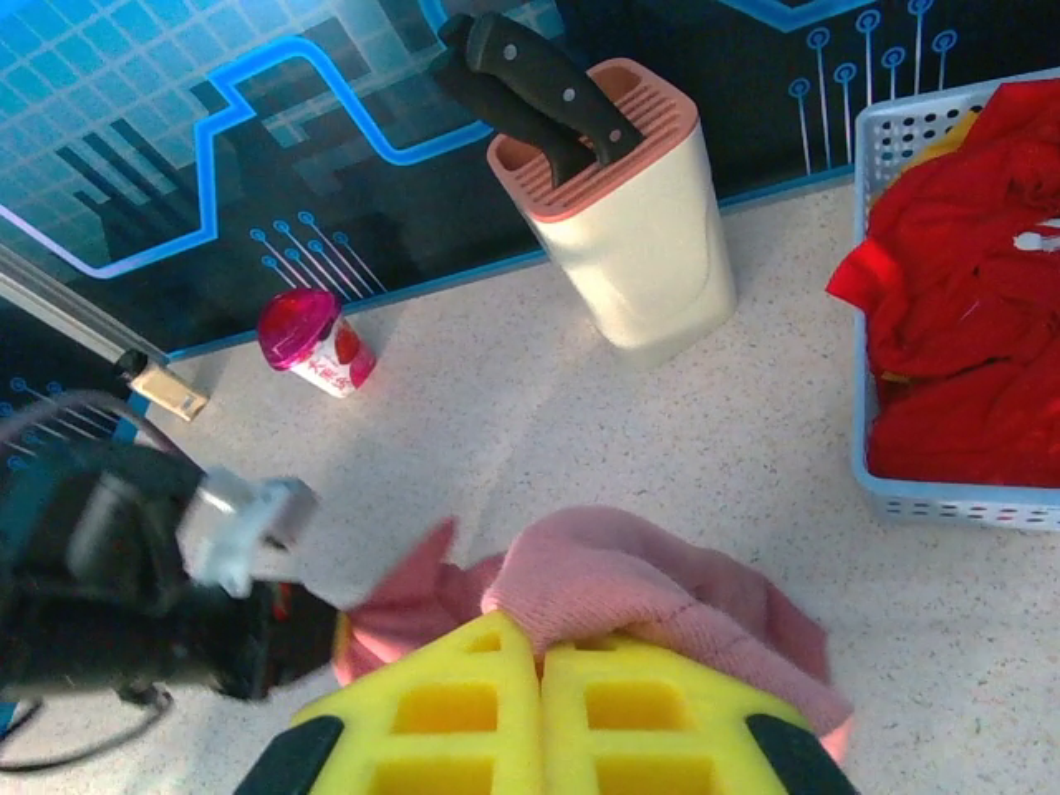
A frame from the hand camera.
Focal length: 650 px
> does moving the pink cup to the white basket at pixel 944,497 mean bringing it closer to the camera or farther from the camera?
Closer
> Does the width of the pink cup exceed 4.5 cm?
Yep
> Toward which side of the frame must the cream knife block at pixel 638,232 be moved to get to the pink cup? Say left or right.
Left
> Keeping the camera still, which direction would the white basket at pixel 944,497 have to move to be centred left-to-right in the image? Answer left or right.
Left
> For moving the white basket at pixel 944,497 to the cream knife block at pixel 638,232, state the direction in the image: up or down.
Up
